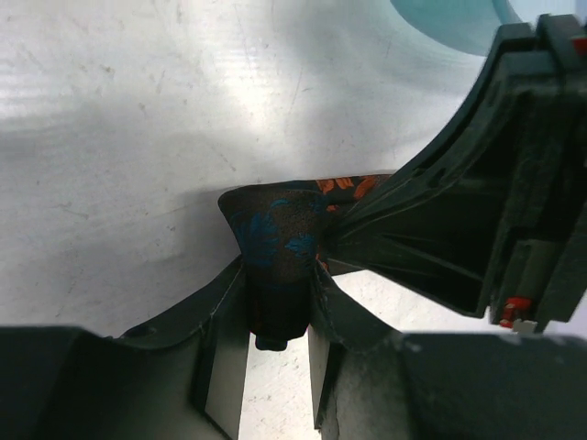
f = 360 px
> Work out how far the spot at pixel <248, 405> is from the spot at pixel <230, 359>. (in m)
0.118
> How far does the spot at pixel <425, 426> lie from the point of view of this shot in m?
0.028
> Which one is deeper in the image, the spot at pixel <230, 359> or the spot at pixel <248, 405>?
spot at pixel <248, 405>
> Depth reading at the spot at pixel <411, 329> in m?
0.305
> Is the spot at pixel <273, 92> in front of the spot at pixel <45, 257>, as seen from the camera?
no
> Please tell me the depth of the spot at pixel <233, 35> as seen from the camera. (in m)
0.162
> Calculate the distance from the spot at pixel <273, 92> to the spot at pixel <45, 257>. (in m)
0.123
